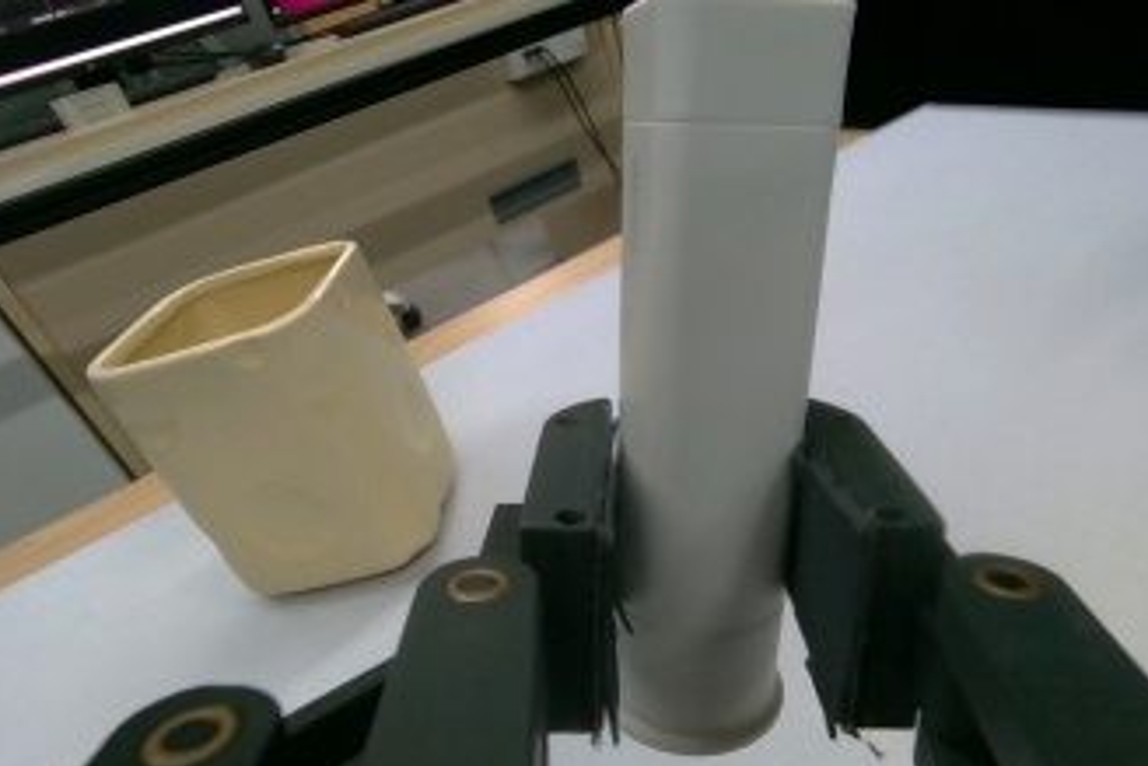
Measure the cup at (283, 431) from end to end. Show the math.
Real size ≈ 13.1 cm
Edge pixels: (206, 277), (355, 574)
Apparent size = √((355 − 206)² + (574 − 277)²) = 332 px
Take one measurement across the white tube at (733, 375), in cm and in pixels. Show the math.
Real size ≈ 2.1 cm
Edge pixels: (624, 372), (806, 377)
Apparent size = √((806 − 624)² + (377 − 372)²) = 182 px
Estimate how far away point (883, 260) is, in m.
0.405
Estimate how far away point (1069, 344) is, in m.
0.304
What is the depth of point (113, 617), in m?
0.319
